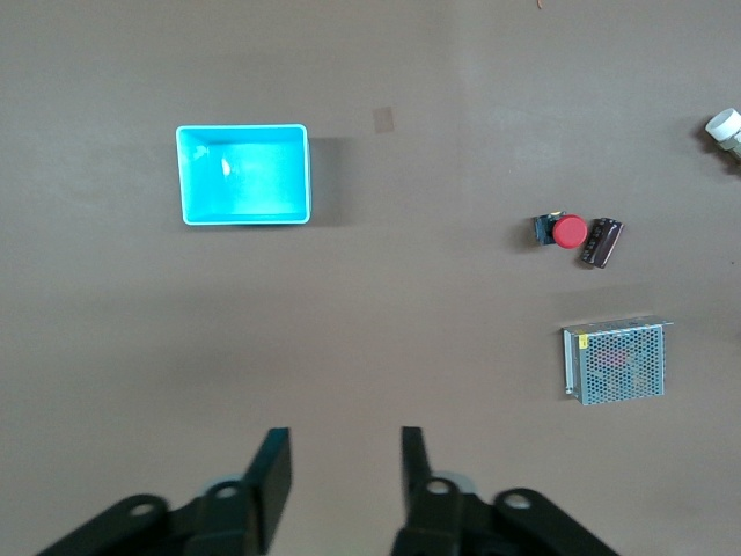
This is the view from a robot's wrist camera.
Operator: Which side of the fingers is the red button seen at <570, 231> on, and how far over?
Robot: 23.2 centimeters to the right
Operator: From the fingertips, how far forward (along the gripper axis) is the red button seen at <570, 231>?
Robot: about 35.3 centimeters
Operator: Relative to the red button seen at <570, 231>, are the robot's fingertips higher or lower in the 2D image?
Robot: lower
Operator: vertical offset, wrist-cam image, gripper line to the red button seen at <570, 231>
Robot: 9.1 centimeters up
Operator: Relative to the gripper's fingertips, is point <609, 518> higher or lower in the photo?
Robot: lower
